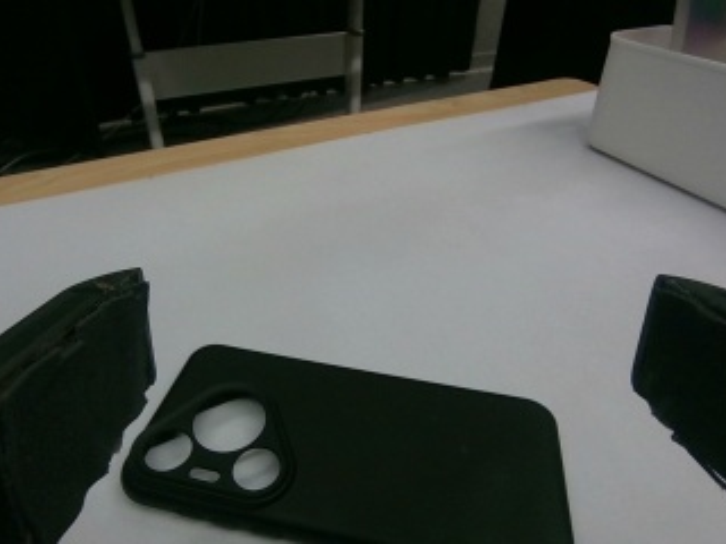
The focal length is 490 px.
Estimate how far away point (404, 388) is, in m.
0.215
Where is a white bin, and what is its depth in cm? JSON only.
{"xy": [704, 112], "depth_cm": 35.4}
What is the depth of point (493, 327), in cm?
26.3
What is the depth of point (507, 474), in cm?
18.5
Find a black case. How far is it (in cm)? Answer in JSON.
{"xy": [355, 452], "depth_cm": 19.0}
